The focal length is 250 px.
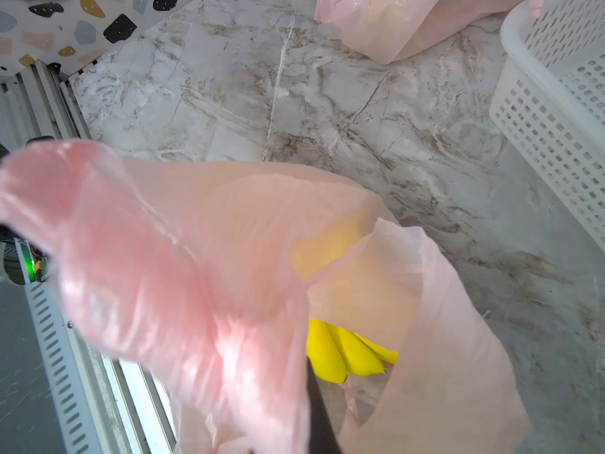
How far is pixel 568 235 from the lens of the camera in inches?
11.06

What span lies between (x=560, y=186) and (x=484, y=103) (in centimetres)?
12.6

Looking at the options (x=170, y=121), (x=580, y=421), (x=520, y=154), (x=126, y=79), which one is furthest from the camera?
(x=126, y=79)

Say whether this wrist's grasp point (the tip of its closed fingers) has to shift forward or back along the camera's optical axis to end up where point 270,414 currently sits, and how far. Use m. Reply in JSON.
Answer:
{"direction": "back", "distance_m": 0.028}

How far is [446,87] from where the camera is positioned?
13.33 inches

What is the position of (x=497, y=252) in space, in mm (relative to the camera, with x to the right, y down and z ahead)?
(213, 27, 284)

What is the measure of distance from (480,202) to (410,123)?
123 mm

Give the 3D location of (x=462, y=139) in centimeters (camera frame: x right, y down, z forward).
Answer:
(19.8, -10.0, 31.9)

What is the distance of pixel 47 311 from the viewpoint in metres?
0.322

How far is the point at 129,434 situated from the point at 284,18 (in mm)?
560

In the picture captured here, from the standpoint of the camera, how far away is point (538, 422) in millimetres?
245

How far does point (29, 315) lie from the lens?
1.059 feet

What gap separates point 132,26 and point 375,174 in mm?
539

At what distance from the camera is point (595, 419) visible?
0.242 meters

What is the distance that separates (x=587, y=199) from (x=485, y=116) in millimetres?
134

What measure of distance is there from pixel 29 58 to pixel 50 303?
41.3 centimetres

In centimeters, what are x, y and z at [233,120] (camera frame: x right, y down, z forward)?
(-10.0, -14.2, 36.2)

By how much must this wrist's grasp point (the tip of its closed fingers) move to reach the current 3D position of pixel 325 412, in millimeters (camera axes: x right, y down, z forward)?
(8, -3, -25)

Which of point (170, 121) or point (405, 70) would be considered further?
point (170, 121)

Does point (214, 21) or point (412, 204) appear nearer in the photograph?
point (412, 204)

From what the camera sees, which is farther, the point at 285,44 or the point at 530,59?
the point at 285,44

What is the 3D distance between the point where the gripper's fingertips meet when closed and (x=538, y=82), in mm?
287

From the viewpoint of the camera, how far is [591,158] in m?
0.225

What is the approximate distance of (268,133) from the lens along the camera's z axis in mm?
351

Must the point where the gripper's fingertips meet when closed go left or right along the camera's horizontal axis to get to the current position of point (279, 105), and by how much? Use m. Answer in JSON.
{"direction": "left", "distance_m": 0.031}

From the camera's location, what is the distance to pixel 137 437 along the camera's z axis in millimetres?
277

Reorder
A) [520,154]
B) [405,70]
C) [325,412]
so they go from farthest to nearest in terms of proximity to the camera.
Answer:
[405,70]
[520,154]
[325,412]
